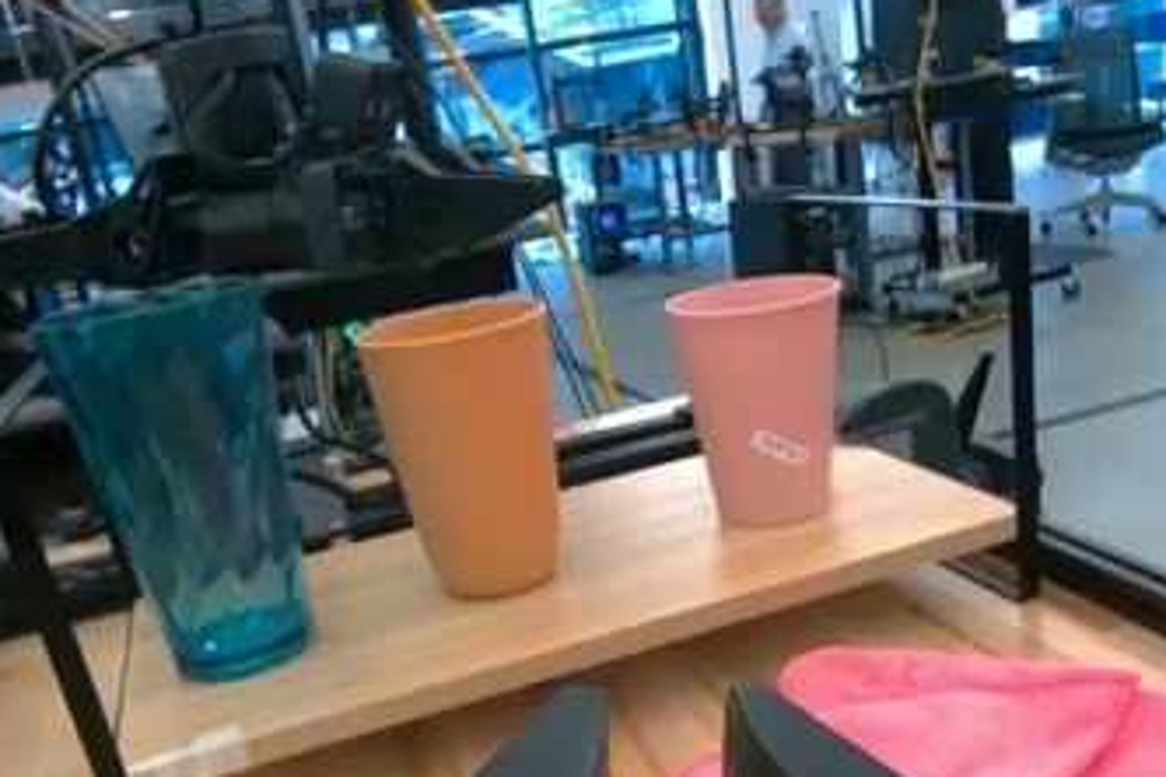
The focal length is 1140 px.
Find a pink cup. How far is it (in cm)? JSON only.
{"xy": [758, 323], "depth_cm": 50.9}
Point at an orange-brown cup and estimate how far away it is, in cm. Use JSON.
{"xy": [460, 355], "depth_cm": 46.9}
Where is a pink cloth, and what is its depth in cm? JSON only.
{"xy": [1122, 775], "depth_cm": 38.0}
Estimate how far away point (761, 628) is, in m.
0.546
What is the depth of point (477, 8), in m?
4.826
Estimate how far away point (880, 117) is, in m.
4.475
